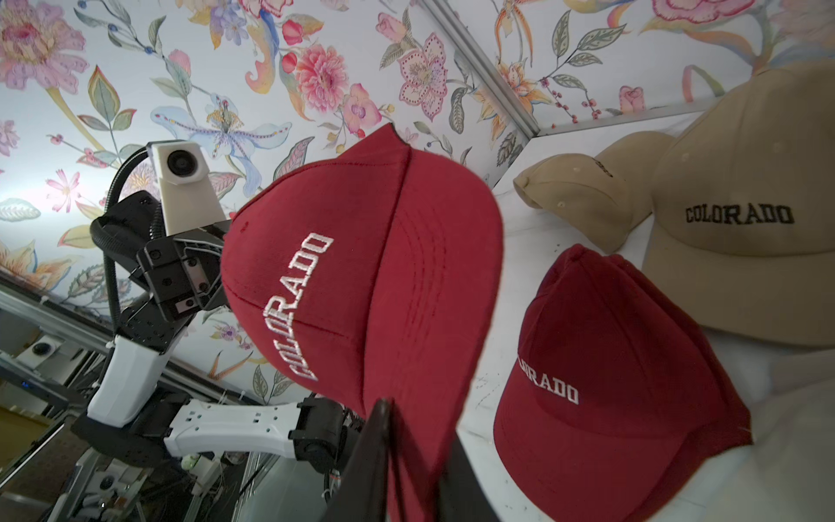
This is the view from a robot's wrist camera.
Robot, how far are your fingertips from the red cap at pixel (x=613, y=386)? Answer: 228 millimeters
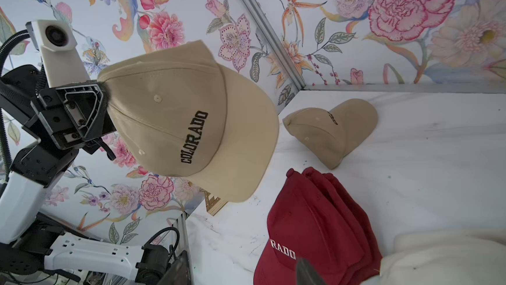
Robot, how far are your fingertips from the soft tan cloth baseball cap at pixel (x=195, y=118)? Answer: 167 millimeters
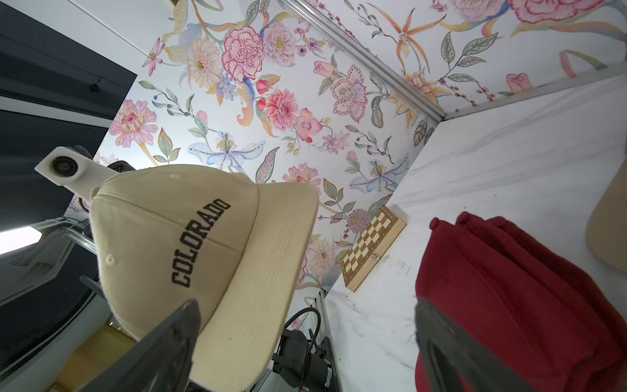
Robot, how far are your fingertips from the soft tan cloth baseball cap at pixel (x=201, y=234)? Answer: 132 millimeters
